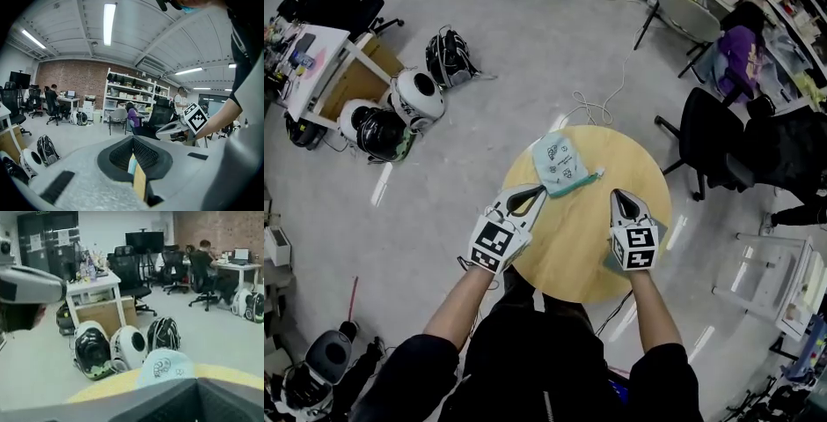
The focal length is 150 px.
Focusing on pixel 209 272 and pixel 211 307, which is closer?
pixel 209 272

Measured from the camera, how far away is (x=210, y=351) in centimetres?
148.2

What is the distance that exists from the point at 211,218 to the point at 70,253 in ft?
13.78

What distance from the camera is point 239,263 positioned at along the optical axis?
7.074 ft

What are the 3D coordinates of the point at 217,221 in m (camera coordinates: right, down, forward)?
(1.899, -2.365, 2.851)

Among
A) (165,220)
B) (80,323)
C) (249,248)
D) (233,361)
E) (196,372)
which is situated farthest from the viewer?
(165,220)

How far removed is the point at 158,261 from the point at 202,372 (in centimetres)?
457.9

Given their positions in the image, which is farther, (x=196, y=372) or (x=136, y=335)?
(x=136, y=335)

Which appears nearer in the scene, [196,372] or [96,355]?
[196,372]

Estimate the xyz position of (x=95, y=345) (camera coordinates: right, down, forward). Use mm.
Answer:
(-327, 252, 1439)

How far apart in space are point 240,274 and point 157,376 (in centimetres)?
252.0

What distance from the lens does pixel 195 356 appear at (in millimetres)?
1488

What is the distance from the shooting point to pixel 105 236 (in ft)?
15.20

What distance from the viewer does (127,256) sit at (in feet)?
8.41

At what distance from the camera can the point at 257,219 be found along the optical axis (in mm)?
1818

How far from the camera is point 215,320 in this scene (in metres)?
2.04

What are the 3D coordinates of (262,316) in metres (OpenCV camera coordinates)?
(1.758, 0.030, 1.555)

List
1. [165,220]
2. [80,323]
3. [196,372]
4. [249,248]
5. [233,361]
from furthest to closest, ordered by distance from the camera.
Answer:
1. [165,220]
2. [249,248]
3. [80,323]
4. [233,361]
5. [196,372]

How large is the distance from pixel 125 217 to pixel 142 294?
3576 mm

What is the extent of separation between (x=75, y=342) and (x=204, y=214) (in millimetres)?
4150

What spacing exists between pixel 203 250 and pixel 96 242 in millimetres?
3550

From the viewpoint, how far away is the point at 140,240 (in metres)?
4.57

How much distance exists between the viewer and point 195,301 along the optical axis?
108.53 inches
